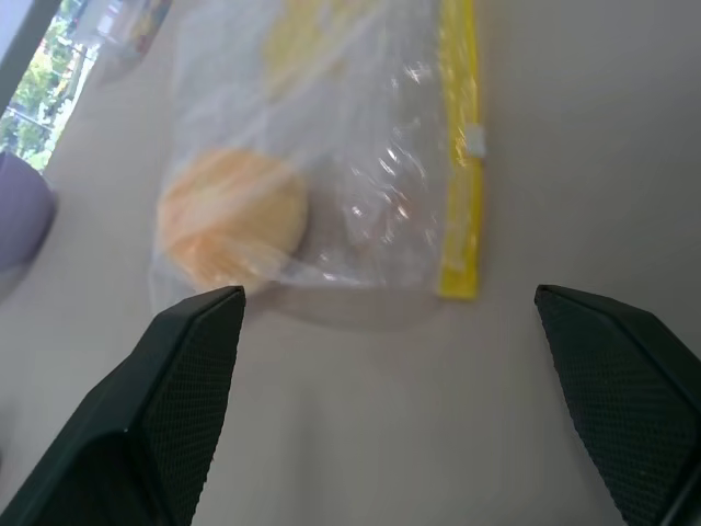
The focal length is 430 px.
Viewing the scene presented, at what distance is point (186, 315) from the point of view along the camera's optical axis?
7.5 cm

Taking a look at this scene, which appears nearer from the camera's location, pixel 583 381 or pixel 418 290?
pixel 583 381

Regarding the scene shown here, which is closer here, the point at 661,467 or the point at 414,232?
the point at 661,467

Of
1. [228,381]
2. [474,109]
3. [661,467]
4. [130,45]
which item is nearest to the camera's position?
[661,467]

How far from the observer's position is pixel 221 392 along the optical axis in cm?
8.8

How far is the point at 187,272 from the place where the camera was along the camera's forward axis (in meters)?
0.173

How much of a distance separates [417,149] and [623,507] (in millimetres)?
101

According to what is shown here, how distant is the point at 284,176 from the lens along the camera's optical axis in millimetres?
158

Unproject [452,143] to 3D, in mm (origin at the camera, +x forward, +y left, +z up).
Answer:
(129, -31, 37)

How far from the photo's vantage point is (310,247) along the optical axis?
0.154 m

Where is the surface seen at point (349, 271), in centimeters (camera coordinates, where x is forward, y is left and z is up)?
(13.8, 0.0, -0.1)

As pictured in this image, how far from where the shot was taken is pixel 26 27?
26.69 inches

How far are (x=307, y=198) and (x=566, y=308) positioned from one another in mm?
98

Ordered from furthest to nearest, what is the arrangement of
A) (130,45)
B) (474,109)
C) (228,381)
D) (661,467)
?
(130,45) → (474,109) → (228,381) → (661,467)

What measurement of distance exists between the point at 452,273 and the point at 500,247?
0.046 feet

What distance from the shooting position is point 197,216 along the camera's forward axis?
15.8cm

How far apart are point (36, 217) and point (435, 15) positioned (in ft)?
1.344

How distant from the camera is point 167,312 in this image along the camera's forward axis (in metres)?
0.077

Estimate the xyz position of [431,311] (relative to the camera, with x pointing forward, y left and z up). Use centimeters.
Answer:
(11.7, -2.2, -1.2)

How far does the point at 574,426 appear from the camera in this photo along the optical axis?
88 mm

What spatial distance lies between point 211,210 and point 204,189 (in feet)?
0.040

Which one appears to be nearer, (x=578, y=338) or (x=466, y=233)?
(x=578, y=338)

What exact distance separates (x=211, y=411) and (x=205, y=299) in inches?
0.84
